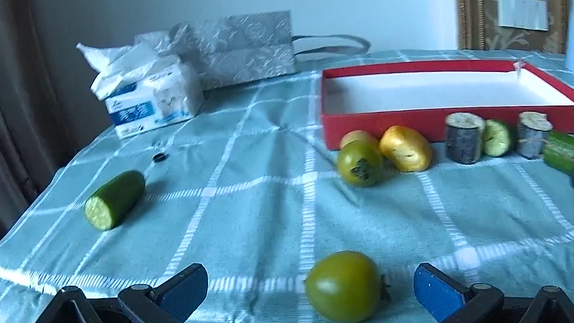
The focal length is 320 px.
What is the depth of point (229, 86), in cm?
53.8
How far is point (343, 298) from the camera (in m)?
0.133
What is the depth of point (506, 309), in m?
0.080
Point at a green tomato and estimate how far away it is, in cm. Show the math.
Location: (344, 286)
Edges: (311, 305), (377, 272)
Apparent size = √((377 − 311)² + (305 − 272)²) = 74 px
Physical size ≈ 3.3 cm
Distance = focal length × physical size / apparent size = 320 × 3.3 / 74 = 14.3 cm
